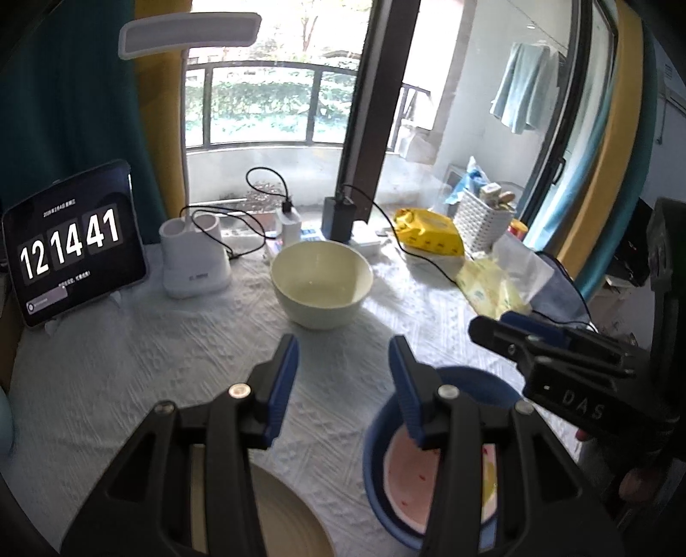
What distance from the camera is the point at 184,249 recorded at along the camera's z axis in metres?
0.305

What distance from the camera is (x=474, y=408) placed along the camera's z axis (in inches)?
2.69

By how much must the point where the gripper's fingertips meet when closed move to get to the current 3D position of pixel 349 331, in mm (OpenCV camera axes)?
(11, 33, 188)

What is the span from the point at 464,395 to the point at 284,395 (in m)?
0.064

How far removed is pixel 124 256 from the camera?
268 mm

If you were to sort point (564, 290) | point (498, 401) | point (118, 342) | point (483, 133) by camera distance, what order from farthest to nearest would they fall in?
point (483, 133)
point (564, 290)
point (118, 342)
point (498, 401)

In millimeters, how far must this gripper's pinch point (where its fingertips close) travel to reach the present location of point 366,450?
83

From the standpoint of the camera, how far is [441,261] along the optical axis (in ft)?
1.438

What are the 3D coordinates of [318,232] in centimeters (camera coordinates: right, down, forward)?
(-3.6, -7.1, 42.2)

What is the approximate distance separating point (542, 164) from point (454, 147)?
1279 mm

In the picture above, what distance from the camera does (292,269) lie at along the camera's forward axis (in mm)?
325

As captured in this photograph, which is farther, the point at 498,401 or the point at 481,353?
the point at 481,353

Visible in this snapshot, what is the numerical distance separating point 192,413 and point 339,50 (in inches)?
25.32

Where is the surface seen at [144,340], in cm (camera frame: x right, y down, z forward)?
(-23.3, 7.6, 24.2)

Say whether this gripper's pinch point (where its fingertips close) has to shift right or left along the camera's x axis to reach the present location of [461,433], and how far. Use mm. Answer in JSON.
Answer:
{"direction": "right", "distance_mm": 34}

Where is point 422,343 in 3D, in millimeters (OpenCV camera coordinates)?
(105, 87, 320)

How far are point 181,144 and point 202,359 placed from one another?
0.952 ft

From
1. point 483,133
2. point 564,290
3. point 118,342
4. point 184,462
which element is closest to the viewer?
point 184,462

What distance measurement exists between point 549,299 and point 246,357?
20.45 inches

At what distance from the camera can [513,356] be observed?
0.115 meters

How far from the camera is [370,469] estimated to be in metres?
0.135

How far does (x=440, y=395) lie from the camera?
76 millimetres

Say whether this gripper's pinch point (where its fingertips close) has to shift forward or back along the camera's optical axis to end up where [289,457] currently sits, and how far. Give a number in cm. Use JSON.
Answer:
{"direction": "forward", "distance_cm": 6.4}

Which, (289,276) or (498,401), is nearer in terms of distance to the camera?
(498,401)

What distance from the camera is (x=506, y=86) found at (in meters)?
1.147

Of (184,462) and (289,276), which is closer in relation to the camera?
(184,462)

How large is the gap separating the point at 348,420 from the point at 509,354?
6.90 inches
